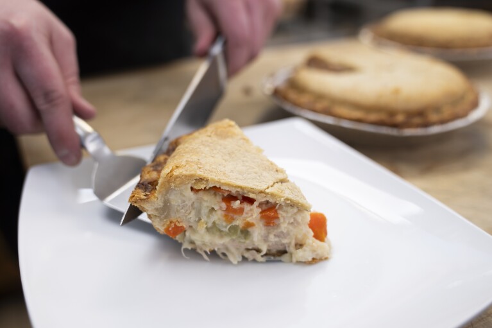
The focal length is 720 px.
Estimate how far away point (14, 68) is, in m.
0.549
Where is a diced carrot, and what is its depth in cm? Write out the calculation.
Pixel: (318, 226)
Edge pixels: (315, 212), (322, 241)
Size in the image = sqrt((322 - 315)**2 + (241 - 212)**2) = 30 px
Real size ~ 2.1 cm
Depth = focal length * real size / size in the image = 720 * 2.1 / 30 = 50.4 cm
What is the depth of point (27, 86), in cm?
54.9
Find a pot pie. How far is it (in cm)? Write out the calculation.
Pixel: (378, 86)
Edge pixels: (278, 86), (476, 96)
Size in the image = sqrt((476 - 278)**2 + (96 - 86)**2) = 198 px
Real size ~ 19.6 cm
Depth = focal length * real size / size in the image = 720 * 19.6 / 198 = 71.3 cm
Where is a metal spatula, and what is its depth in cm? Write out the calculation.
Pixel: (107, 164)
Edge pixels: (76, 116), (121, 210)
Size in the image = sqrt((121 - 76)**2 + (210 - 116)**2) = 104 px
Real size ~ 8.1 cm
Depth = focal length * real size / size in the image = 720 * 8.1 / 104 = 56.1 cm
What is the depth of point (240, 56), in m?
0.738
